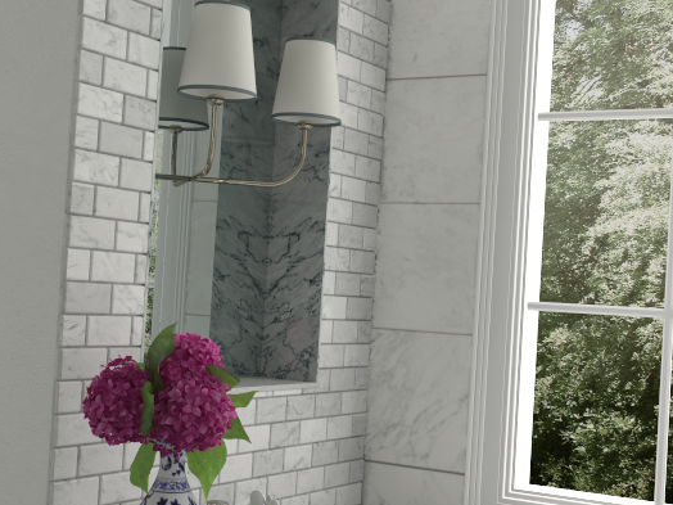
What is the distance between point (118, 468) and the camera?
8.03ft

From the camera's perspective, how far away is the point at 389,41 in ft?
11.0

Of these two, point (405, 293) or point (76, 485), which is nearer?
point (76, 485)

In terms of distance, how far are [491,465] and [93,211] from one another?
134 centimetres

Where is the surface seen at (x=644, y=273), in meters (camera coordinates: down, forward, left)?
(0.15, 8.05, -2.20)

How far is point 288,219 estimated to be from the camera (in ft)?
10.4

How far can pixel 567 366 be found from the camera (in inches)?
327

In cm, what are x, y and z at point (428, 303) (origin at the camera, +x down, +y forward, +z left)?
(15, 322, -26)

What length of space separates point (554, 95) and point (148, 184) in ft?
21.1

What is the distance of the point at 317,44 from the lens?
2.90m

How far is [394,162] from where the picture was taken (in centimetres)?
331

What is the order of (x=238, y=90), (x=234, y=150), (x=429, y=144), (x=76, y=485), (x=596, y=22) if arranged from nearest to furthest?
(x=76, y=485) → (x=238, y=90) → (x=234, y=150) → (x=429, y=144) → (x=596, y=22)

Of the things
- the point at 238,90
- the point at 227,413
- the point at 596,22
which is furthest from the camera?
the point at 596,22

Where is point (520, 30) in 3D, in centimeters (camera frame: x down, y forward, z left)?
(-61, 312, -51)

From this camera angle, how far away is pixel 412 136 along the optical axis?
329 cm

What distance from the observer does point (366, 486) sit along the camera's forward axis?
10.8ft

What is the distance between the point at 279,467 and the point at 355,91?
3.47 ft

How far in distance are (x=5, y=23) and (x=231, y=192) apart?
0.80 m

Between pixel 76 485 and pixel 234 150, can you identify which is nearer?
pixel 76 485

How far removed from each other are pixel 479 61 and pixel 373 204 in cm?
51

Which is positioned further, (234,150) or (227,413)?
(234,150)

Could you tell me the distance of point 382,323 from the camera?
3.30m

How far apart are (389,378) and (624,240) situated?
525cm
